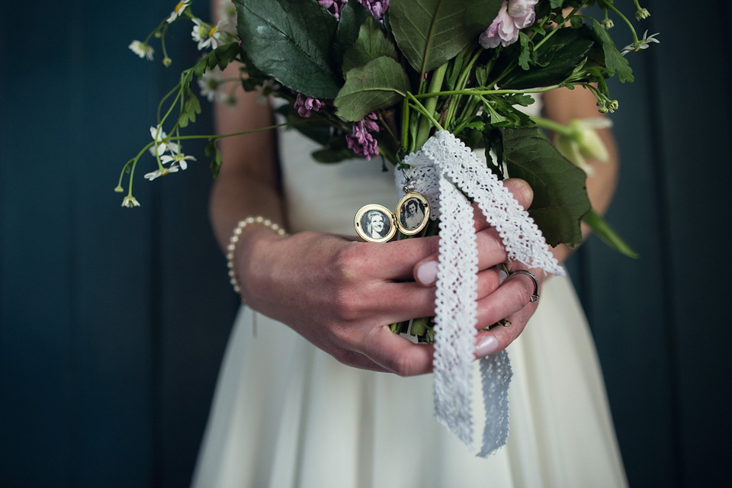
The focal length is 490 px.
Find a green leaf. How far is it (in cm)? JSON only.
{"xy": [547, 184], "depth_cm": 33.0}
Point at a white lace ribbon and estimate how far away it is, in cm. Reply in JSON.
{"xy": [460, 279], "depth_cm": 31.7}
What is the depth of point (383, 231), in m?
0.369
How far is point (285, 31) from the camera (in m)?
0.333
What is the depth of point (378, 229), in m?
0.368
